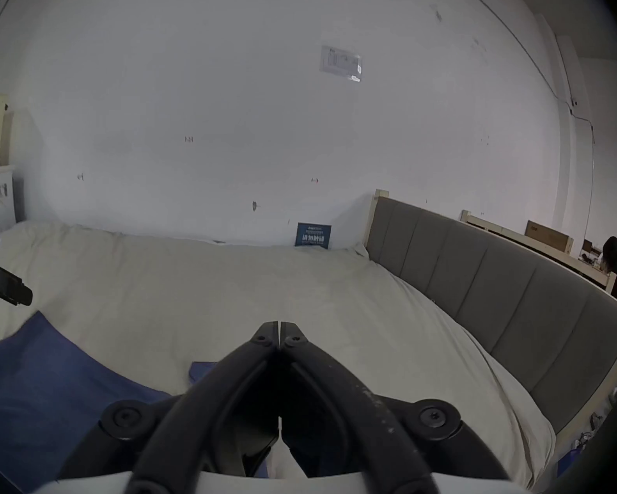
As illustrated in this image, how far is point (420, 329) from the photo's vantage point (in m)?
0.530

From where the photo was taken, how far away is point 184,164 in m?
0.843

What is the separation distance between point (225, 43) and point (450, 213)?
167.9 centimetres

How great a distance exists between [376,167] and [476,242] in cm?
71.8

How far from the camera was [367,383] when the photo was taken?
0.376 m

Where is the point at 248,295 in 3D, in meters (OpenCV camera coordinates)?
(-0.167, 0.139, 0.601)

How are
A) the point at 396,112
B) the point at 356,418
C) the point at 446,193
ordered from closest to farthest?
the point at 356,418 → the point at 396,112 → the point at 446,193

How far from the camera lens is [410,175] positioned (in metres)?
1.157

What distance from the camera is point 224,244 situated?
36.78 inches

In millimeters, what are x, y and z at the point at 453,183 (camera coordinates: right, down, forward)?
(999, -404, 1266)

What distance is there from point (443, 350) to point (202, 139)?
1152 mm

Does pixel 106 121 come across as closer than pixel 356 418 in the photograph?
No

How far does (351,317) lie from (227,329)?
0.319m

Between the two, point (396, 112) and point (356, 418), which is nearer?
point (356, 418)

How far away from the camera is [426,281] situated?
0.677 meters

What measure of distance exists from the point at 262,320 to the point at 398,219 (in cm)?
66.9

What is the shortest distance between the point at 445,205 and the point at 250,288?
1339 millimetres

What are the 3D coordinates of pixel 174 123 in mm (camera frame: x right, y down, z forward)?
(-594, -550, 765)

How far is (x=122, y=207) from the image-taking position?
81.3 centimetres

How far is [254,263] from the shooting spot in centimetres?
80.4

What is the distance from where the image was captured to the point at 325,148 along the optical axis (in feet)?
3.250

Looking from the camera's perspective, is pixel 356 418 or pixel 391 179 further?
pixel 391 179

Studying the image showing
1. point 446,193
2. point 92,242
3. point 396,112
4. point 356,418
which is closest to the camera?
point 356,418
